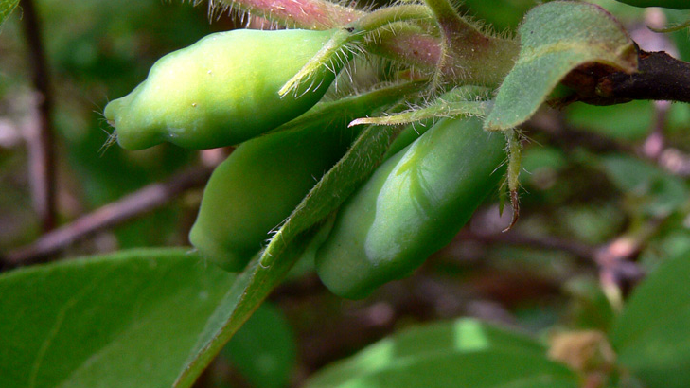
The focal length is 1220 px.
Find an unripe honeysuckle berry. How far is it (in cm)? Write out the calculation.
Position in the image: (222, 90)
Opposite edges: (112, 124), (334, 63)
Size in the image = sqrt((334 - 112)^2 + (124 - 63)^2) = 230 px
Actual size ≈ 1.6 cm
Distance from the camera = focal length * actual size / size in the image = 1220 * 1.6 / 230 = 8.5 cm
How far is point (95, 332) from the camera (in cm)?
11.0
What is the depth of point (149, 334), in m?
0.11
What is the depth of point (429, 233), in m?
0.08
